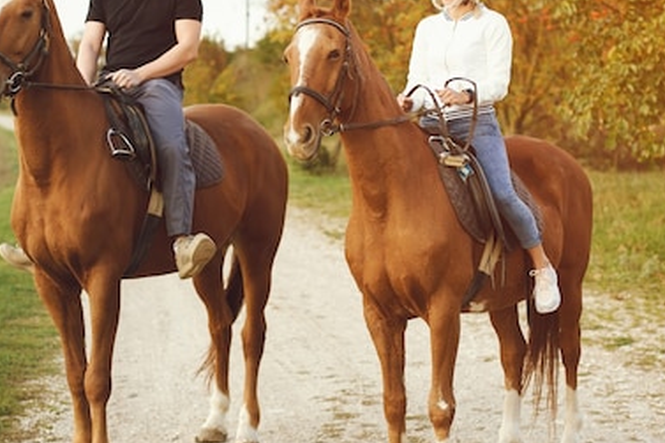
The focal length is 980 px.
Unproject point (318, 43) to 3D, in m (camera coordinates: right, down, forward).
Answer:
(-0.07, -0.86, 4.73)

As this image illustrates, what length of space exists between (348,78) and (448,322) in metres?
1.38

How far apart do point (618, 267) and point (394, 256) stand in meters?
8.23

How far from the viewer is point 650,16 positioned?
12282mm

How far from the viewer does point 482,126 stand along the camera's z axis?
5559 millimetres

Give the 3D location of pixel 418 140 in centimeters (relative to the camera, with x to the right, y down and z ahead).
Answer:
(47, -44, 535)

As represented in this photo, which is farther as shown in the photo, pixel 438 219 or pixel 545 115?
pixel 545 115

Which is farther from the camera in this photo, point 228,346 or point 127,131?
point 228,346

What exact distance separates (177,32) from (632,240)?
9316 mm

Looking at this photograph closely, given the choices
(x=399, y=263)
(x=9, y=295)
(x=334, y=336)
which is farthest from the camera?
(x=9, y=295)

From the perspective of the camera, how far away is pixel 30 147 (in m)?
5.51

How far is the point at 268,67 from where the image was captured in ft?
132

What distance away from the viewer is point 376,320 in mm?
5409

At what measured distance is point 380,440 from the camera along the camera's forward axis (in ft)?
21.9

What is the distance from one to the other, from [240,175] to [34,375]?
2885mm

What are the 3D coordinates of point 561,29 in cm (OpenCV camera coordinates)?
(395, -332, 1715)

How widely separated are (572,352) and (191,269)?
2517mm

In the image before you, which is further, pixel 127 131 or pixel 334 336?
pixel 334 336

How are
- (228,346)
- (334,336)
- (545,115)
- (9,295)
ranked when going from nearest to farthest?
(228,346), (334,336), (9,295), (545,115)

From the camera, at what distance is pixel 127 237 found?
19.1 feet

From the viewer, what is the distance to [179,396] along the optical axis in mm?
7931

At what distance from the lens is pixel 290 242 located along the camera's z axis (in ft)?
53.0

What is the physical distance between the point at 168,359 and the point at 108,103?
380cm
